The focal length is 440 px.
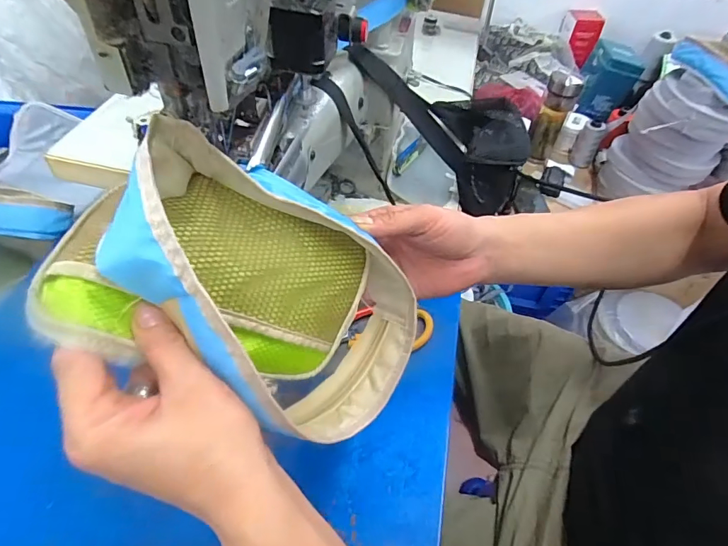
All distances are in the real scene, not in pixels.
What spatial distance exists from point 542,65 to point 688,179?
531 mm

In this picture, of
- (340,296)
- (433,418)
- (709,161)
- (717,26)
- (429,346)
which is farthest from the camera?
(717,26)

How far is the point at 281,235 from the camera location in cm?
30.5

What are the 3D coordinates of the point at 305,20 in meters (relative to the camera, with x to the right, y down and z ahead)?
(-0.038, -0.167, 0.297)

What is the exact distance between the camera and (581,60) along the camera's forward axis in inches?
47.82

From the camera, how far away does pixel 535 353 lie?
1.908 ft

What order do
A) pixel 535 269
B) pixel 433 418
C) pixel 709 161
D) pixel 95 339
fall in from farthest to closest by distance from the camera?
pixel 709 161
pixel 433 418
pixel 535 269
pixel 95 339

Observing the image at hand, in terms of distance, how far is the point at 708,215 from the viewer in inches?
14.93

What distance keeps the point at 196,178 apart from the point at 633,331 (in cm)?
101.3

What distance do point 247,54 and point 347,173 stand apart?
1.060ft

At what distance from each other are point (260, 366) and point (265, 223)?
0.098 m

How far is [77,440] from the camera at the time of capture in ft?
0.712

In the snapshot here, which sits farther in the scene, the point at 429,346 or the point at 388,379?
the point at 429,346

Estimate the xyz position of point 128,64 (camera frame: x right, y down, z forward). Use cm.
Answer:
(-12.2, -10.8, 23.5)

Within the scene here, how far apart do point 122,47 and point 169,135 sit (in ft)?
0.182

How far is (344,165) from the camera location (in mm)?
564

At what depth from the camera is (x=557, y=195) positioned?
39.89 inches

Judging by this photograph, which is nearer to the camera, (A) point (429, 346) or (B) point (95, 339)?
(B) point (95, 339)

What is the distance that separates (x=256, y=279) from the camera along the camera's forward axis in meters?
0.286

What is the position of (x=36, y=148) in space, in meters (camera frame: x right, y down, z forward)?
(-0.692, -0.264, 0.963)

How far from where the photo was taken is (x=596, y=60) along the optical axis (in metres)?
1.093

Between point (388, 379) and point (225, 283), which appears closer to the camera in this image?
point (225, 283)

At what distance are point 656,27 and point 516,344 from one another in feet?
3.567
